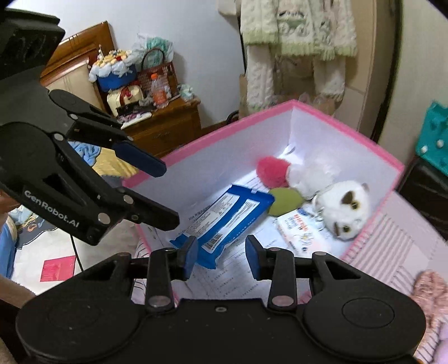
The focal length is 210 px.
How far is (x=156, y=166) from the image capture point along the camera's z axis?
0.197 m

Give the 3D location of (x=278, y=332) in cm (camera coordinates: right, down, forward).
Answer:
(1.4, 3.4, 4.2)

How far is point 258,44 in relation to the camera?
0.631m

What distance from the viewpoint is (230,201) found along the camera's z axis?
0.965 feet

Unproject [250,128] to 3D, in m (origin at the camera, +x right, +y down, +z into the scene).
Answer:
(0.044, -0.094, 0.288)

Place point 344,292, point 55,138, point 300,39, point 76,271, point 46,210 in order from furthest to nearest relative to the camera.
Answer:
point 300,39 > point 76,271 > point 55,138 > point 46,210 > point 344,292

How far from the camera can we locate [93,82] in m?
0.803

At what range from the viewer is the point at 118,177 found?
784 mm

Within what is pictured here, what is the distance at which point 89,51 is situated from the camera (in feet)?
2.447

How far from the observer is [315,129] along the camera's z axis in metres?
0.295

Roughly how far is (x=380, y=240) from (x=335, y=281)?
0.896ft

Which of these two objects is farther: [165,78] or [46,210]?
[165,78]

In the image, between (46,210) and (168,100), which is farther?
(168,100)

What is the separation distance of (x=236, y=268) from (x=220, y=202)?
9.8 centimetres

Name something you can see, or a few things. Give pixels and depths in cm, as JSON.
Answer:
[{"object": "blue pack", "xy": [227, 216], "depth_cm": 27.4}]

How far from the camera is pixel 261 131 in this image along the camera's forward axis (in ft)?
0.991

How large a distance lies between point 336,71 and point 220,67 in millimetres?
751

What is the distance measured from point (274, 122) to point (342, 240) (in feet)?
0.671
